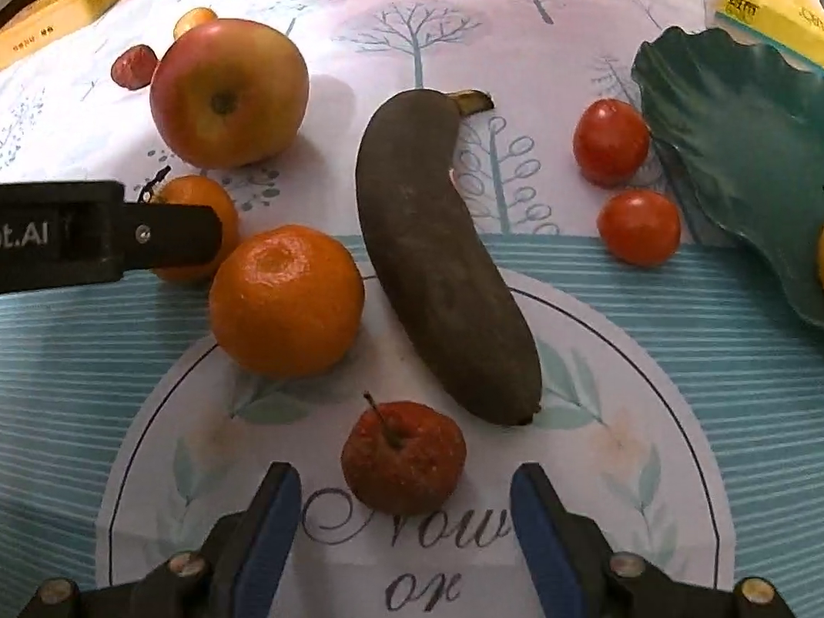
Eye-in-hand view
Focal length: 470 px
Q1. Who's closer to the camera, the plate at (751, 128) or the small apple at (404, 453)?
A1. The small apple

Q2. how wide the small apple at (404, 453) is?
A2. 3.0 centimetres

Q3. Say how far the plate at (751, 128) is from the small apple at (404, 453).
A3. 25.3 centimetres

